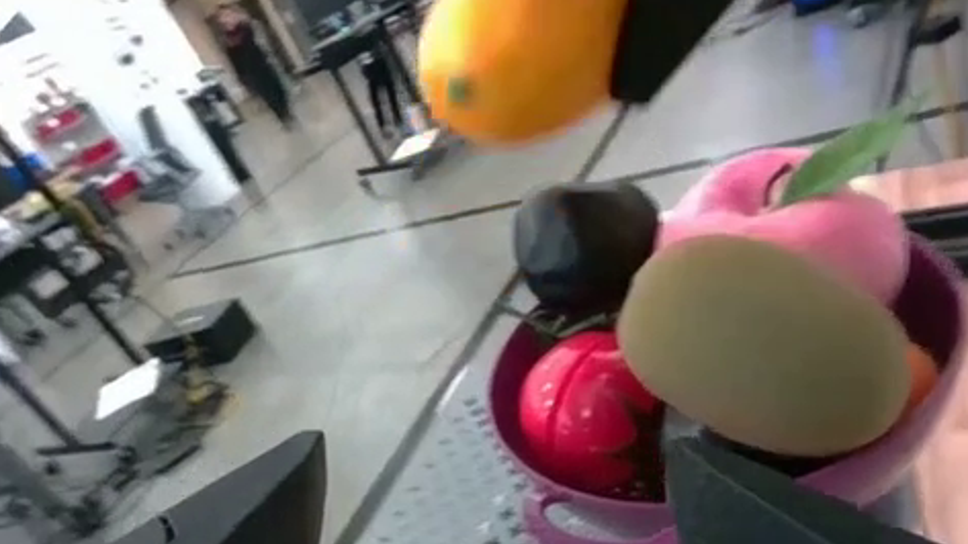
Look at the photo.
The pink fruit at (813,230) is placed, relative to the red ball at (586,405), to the right in this shot.
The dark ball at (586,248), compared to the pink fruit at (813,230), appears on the left side in the image.
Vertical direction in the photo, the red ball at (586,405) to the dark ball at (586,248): up.
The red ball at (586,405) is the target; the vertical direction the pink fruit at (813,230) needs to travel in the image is down.
